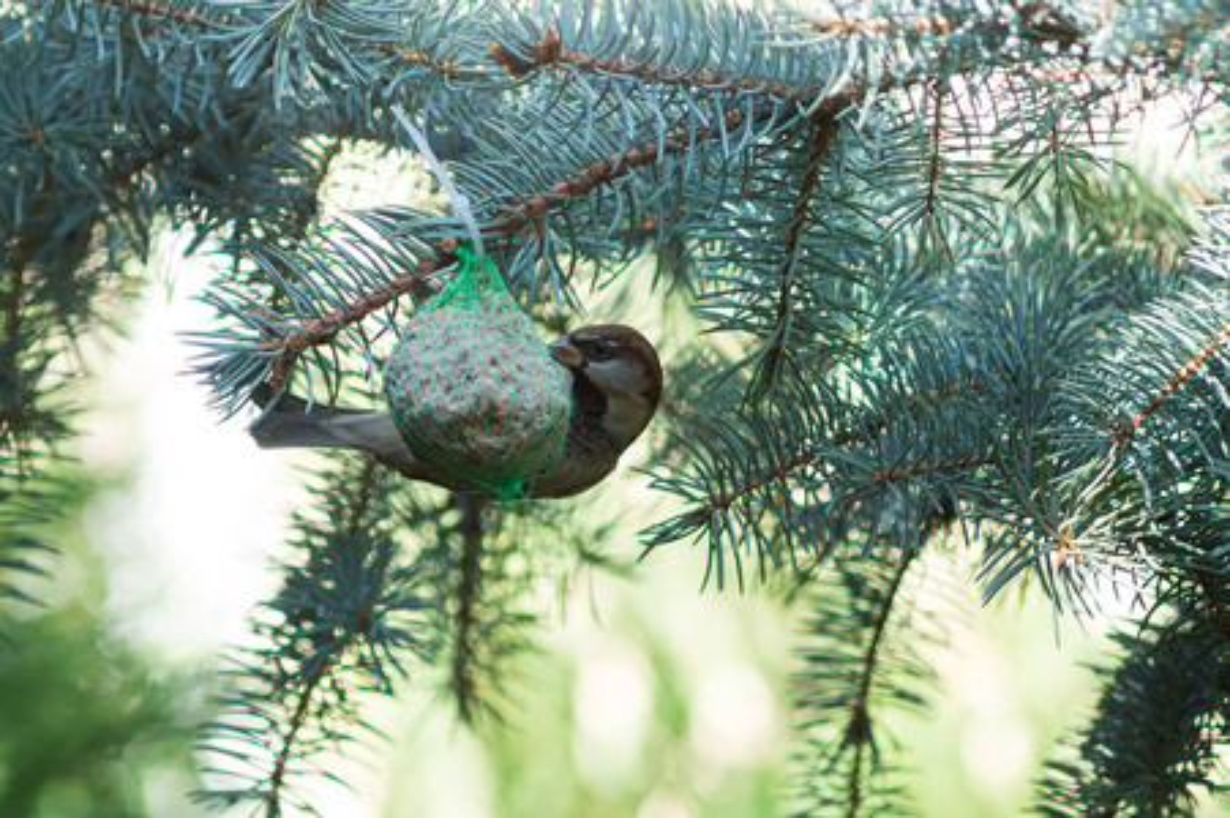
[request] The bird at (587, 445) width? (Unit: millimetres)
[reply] About 51 mm, judging by the image.
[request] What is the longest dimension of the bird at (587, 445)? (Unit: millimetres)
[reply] 138 mm, roughly.
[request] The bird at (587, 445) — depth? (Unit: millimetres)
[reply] About 590 mm.
